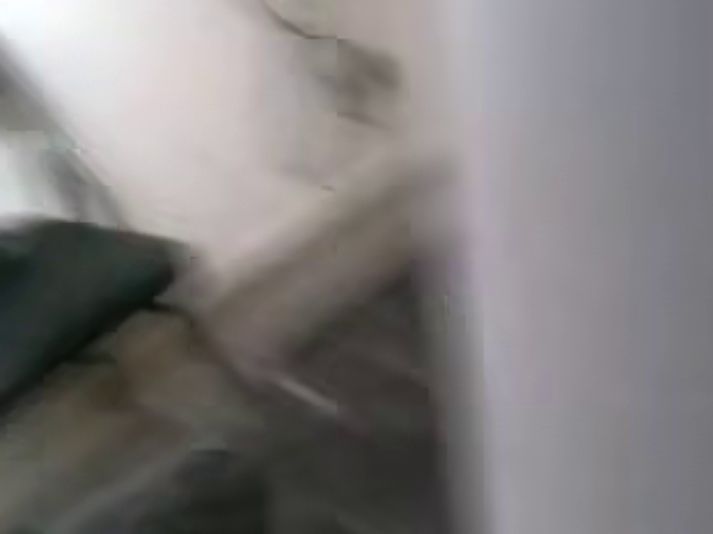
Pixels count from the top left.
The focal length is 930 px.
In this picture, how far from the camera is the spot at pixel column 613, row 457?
Somewhere near 5 cm.

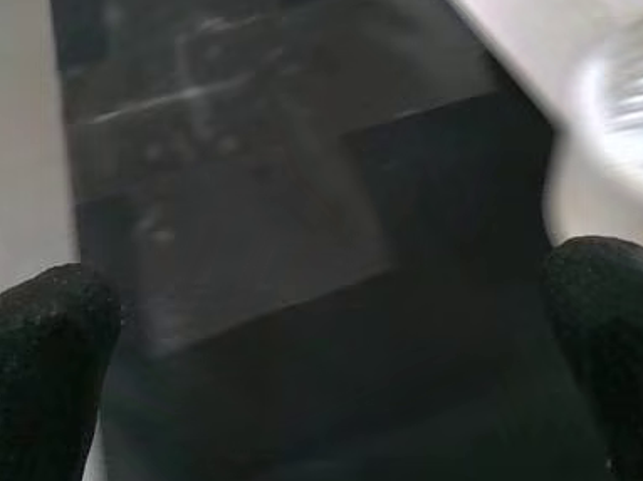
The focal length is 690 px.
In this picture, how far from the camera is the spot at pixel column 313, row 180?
Somewhere near 25 cm.

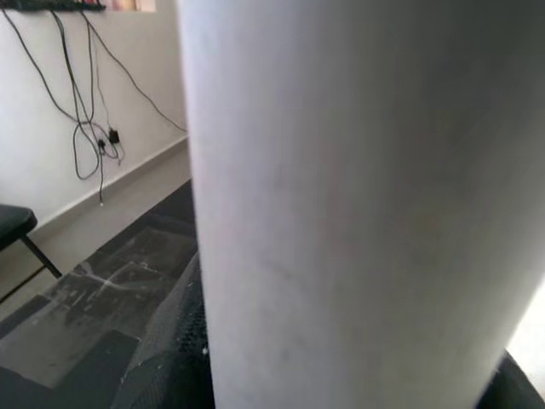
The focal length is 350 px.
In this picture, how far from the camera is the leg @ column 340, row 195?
Somewhere near 5 cm.

